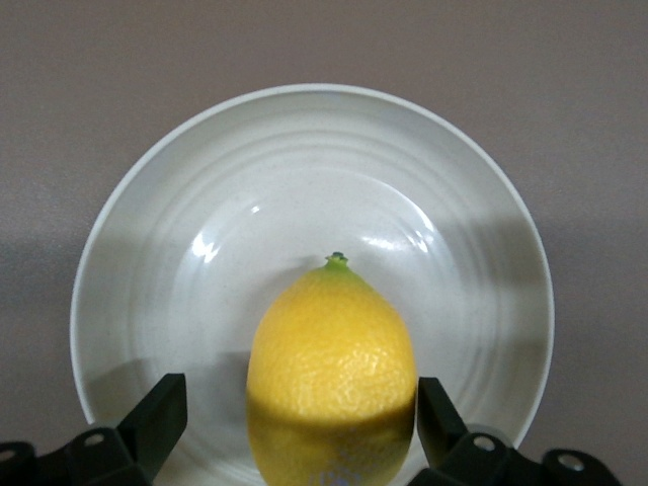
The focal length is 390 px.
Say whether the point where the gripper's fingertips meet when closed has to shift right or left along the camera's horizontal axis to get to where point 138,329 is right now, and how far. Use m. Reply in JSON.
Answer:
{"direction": "left", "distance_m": 0.070}

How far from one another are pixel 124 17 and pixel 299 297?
0.148m

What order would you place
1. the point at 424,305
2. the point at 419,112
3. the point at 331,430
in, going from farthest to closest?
the point at 424,305, the point at 419,112, the point at 331,430

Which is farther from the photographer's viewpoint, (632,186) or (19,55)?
(632,186)

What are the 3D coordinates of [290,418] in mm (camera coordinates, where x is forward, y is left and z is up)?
(122, 12, -53)

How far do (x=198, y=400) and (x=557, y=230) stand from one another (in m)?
0.189

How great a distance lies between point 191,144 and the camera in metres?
0.156

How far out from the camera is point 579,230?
0.196m

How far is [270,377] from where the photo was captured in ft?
0.419

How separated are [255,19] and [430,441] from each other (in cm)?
18.8

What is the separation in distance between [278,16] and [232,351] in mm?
154

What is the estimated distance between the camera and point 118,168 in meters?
0.174

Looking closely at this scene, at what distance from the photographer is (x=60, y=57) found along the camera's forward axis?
6.70 inches

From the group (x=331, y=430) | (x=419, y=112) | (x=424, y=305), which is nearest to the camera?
(x=331, y=430)

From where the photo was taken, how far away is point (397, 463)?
0.129 m

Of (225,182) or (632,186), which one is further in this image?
(632,186)

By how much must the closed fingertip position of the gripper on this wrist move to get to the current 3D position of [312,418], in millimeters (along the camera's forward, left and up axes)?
(-44, -6, 10)

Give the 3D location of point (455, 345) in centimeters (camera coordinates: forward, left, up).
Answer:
(18.4, -6.0, -4.6)

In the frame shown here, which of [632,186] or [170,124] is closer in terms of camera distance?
[170,124]

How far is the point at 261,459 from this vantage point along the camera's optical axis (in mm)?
130

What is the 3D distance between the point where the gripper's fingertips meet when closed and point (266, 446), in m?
0.038

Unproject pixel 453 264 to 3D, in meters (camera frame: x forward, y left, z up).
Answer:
(0.182, -0.058, -0.008)

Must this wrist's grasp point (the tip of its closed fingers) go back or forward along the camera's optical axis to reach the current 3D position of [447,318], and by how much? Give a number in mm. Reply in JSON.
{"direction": "forward", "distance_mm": 19}

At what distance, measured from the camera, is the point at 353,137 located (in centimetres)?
17.1

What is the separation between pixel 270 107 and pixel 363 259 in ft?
0.252

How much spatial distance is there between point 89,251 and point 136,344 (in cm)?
4.4

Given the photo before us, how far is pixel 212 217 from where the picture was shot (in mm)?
171
